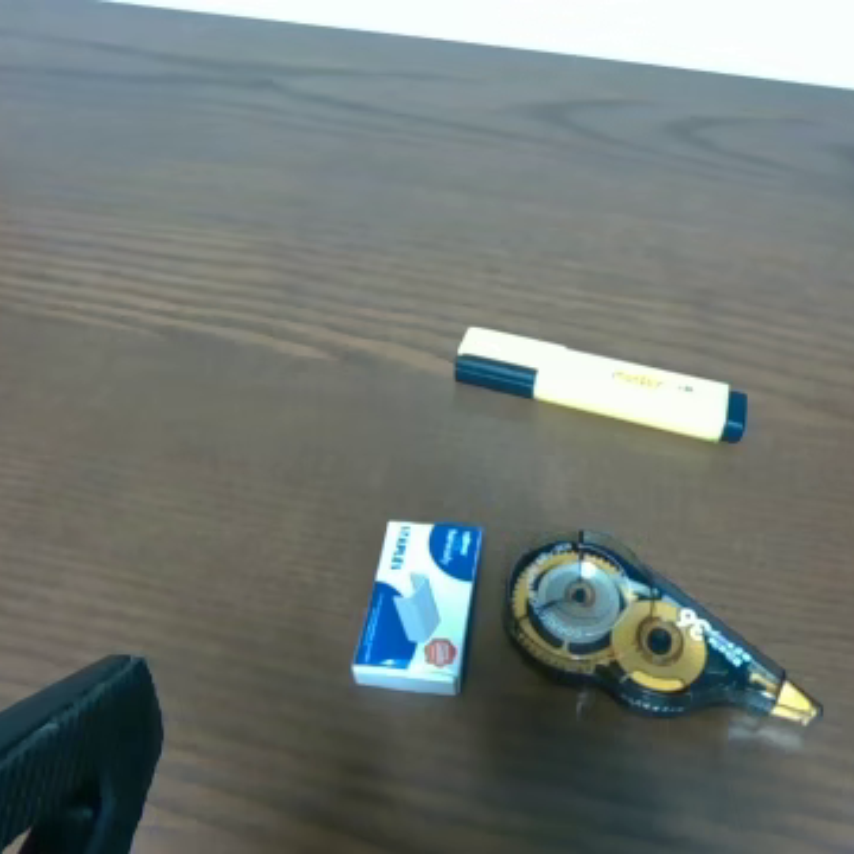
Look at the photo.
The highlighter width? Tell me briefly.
I'd estimate 23 mm.
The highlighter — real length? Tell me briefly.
Probably 116 mm.
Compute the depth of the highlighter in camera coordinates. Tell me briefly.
Roughly 308 mm.
